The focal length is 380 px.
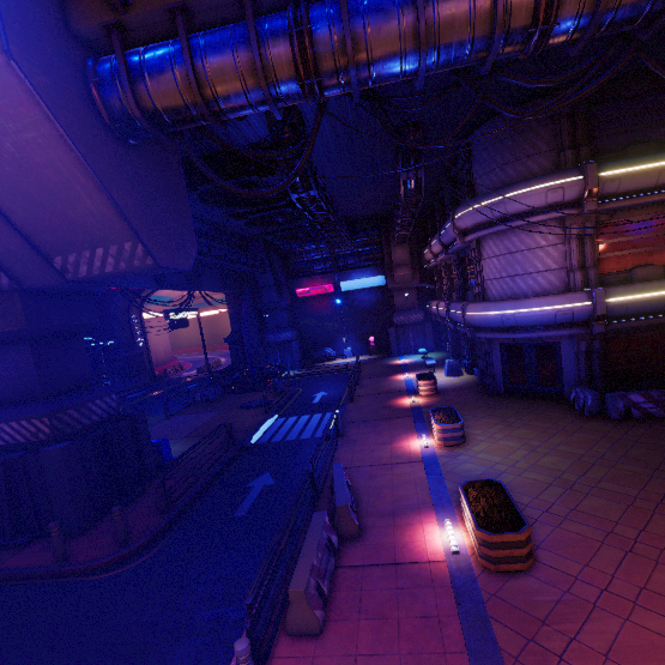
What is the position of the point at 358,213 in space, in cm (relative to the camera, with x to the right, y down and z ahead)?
(220, -969, 3199)

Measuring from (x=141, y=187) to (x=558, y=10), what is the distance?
10351 mm

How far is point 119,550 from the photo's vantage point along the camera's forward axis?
399 inches

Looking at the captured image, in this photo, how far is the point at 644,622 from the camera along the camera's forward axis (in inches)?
223

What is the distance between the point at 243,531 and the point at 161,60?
11.7m

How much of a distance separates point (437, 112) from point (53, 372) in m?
17.2

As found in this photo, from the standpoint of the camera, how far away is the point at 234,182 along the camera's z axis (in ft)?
58.0

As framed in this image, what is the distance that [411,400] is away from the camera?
20083 mm

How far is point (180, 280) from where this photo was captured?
91.8 ft

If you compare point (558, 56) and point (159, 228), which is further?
point (558, 56)

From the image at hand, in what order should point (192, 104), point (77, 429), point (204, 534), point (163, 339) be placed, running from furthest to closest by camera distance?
point (163, 339)
point (77, 429)
point (204, 534)
point (192, 104)

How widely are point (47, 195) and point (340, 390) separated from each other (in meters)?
19.8

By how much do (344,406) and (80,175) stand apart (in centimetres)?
1566

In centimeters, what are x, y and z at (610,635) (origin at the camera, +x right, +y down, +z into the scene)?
(425, 464, 555)

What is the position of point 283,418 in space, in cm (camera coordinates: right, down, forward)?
(-272, 484, 2123)

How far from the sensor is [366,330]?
3998 centimetres

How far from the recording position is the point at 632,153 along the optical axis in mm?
14844

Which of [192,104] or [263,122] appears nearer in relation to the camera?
[192,104]

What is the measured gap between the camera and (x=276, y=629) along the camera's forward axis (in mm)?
6631

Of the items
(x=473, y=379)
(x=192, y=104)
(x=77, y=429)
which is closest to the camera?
(x=192, y=104)

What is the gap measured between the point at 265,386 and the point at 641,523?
27.0 m

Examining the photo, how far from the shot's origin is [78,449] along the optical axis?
1178 centimetres
